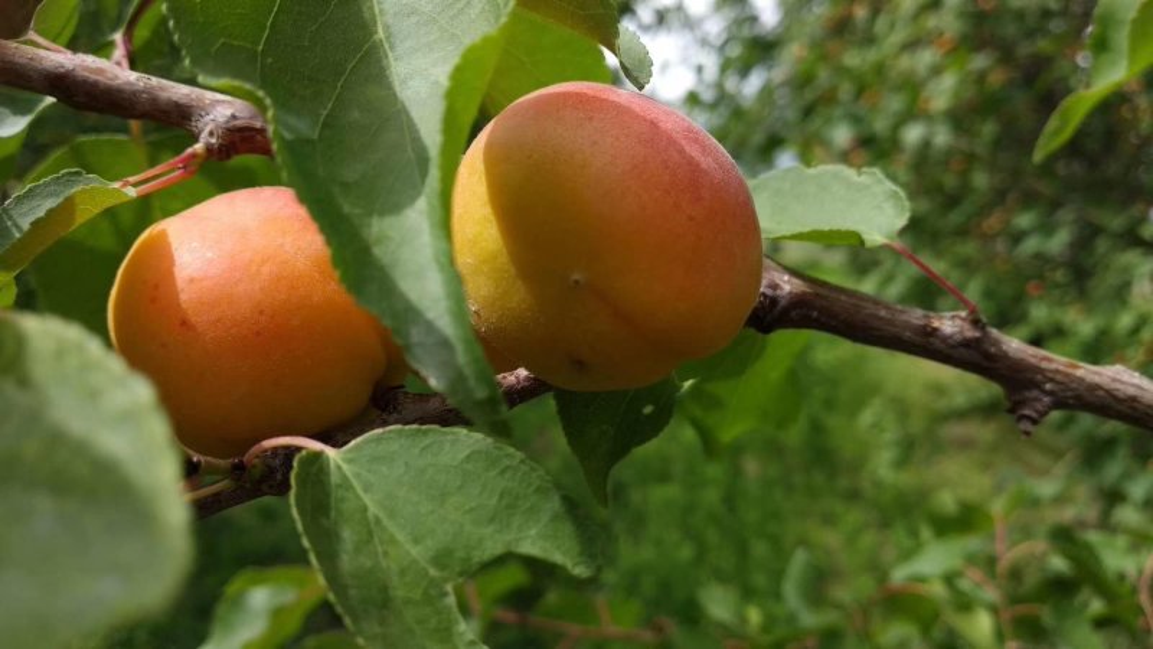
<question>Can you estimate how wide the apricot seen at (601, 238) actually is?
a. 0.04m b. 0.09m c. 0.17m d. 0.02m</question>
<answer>a. 0.04m</answer>
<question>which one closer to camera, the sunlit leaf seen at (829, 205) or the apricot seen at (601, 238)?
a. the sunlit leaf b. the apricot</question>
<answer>b. the apricot</answer>
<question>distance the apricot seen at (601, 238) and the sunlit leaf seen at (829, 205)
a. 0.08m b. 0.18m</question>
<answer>a. 0.08m</answer>
